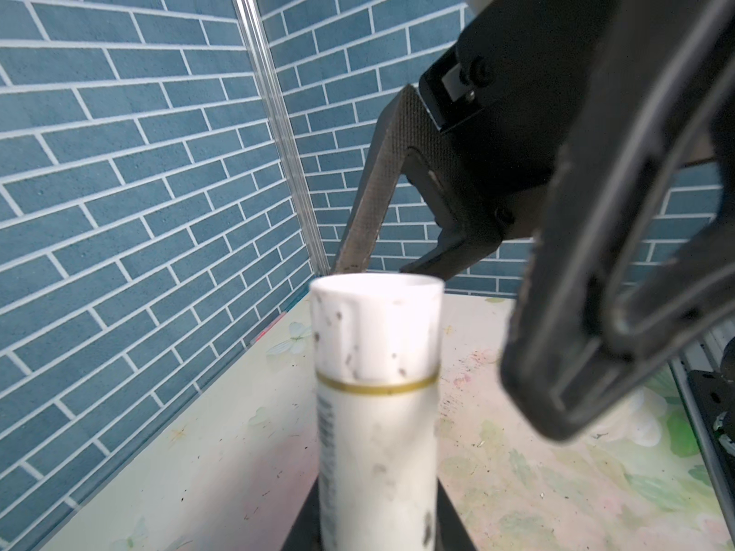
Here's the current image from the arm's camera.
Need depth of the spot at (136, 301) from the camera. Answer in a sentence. The distance from the camera to the spot at (136, 301) is 503 mm.
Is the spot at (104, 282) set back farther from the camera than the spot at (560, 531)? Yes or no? Yes
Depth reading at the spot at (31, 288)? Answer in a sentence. The distance from the camera to the spot at (31, 288) is 402 mm.
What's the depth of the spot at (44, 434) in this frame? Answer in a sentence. The spot at (44, 434) has a depth from the camera of 411 mm.
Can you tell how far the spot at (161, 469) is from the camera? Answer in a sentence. In this image, the depth of the spot at (161, 469) is roughly 444 mm.
